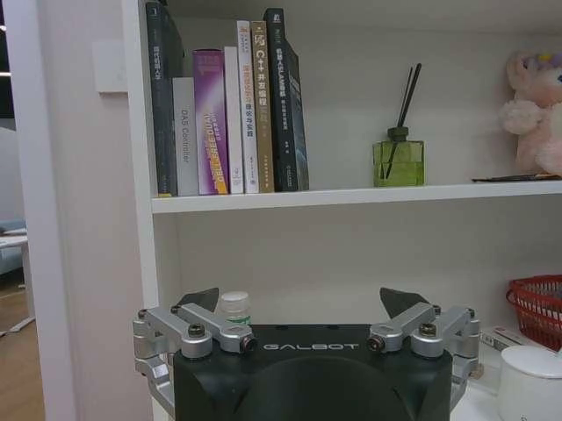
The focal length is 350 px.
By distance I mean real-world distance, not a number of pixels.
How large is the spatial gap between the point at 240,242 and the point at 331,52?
1.371 feet

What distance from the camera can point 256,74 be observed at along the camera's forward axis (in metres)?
0.471

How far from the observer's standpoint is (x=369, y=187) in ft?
1.983

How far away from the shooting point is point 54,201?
0.616 metres

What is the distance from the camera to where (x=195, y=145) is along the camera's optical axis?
494mm

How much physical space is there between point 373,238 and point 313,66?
1.214ft

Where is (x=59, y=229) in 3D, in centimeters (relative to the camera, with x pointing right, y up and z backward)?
(-40.6, -2.6, -62.4)

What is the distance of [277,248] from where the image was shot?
696 mm

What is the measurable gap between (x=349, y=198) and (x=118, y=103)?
0.464 meters

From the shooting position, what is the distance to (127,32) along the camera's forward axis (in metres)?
0.371

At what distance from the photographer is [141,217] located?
417mm

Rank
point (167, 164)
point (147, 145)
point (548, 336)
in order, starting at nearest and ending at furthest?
point (147, 145)
point (167, 164)
point (548, 336)

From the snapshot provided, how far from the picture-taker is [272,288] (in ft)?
2.302

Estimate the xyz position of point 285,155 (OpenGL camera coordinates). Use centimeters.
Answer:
(0.5, 8.4, -49.2)

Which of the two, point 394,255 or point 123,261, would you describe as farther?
point 394,255

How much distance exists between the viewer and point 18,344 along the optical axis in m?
2.562

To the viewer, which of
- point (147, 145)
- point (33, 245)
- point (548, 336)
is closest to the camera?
point (147, 145)

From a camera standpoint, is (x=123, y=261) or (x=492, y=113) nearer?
(x=123, y=261)

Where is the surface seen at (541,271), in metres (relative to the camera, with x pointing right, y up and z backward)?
(0.618, -0.135, -0.818)

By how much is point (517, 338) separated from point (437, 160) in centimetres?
40.7

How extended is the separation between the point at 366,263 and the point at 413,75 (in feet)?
1.312

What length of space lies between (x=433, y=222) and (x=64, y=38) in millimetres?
802
